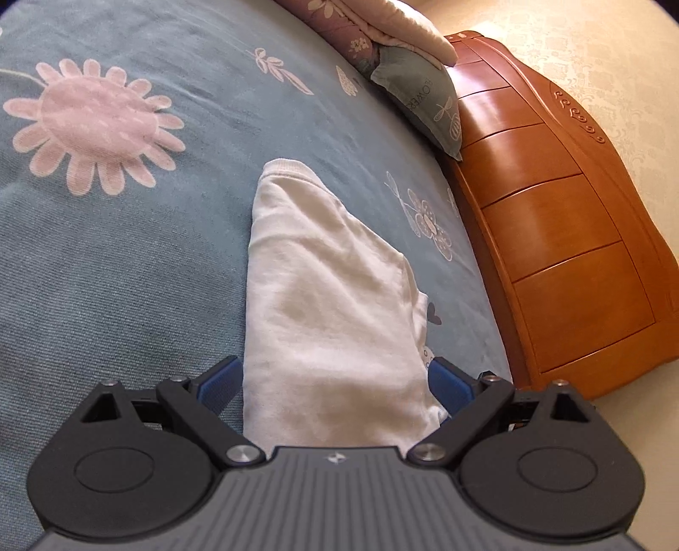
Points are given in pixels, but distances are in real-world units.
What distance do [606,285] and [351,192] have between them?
745 millimetres

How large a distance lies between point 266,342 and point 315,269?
0.07 meters

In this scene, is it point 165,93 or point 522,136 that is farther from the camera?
point 522,136

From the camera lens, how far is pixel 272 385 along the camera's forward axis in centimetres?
15.5

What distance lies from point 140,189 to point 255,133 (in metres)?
0.15

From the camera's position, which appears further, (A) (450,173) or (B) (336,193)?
(A) (450,173)

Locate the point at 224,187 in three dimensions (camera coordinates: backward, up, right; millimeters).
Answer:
(-218, 74, -83)

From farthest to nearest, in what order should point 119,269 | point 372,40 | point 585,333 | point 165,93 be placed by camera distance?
point 372,40 > point 585,333 > point 165,93 > point 119,269

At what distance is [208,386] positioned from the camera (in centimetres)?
10.1

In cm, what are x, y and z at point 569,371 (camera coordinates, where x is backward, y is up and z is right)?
(-60.4, -21.1, 57.5)

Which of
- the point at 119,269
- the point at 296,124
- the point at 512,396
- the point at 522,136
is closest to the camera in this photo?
the point at 512,396

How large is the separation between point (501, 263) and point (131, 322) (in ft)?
2.84

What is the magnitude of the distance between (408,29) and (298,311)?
96.8 cm

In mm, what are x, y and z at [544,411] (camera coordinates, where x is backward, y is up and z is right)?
(-66, -33, 55)

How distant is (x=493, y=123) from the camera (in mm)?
932

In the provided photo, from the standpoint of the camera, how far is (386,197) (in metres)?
0.47

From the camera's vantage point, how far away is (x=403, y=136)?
2.513ft

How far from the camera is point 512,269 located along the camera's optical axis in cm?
77.4

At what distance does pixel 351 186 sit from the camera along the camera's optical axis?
1.255ft

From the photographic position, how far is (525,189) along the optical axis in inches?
31.84

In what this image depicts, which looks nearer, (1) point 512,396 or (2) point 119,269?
(1) point 512,396

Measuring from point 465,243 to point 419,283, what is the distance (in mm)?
444

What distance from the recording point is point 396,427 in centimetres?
22.8
